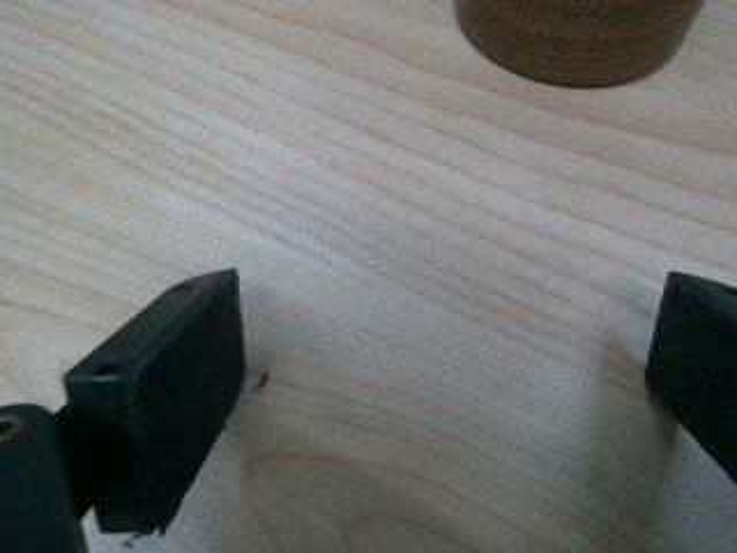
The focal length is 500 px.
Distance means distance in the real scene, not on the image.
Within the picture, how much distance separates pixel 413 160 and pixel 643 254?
0.059 meters

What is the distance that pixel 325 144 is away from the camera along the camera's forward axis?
0.130m

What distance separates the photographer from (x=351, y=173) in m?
0.125

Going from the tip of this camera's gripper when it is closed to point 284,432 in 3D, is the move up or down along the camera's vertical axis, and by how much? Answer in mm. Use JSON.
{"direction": "down", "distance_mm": 23}

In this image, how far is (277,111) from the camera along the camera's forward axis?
5.35 inches

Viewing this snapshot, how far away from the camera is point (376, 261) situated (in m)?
0.113

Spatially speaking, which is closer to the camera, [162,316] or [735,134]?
[162,316]

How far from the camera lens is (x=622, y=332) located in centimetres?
10.1

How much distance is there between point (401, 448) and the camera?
94 mm

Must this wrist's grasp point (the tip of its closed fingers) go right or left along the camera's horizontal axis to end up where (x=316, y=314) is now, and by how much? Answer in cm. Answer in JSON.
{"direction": "left", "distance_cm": 2.6}

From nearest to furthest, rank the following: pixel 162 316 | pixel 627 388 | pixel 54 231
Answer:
pixel 162 316 → pixel 627 388 → pixel 54 231

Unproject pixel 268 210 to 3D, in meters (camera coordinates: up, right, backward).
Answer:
(0.016, -0.024, -0.121)

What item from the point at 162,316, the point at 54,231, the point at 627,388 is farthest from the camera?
the point at 54,231

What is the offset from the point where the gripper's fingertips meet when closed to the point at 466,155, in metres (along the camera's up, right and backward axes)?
(0.037, 0.010, -0.014)

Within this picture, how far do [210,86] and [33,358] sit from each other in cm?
8.2

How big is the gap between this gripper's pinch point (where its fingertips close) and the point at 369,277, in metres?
0.016

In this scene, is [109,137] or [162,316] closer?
[162,316]

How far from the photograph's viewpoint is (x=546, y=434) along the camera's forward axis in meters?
0.093

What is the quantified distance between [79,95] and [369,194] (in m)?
0.089

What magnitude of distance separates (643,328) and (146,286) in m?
0.107

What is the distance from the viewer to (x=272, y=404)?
0.325 feet

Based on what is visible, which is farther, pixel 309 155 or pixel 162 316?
pixel 309 155

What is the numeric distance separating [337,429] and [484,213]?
5.9 cm

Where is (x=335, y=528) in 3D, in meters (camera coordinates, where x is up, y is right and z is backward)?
(-0.044, -0.006, -0.088)

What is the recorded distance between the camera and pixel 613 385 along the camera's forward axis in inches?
3.80

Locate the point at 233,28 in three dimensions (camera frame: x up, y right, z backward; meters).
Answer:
(0.075, -0.041, -0.153)
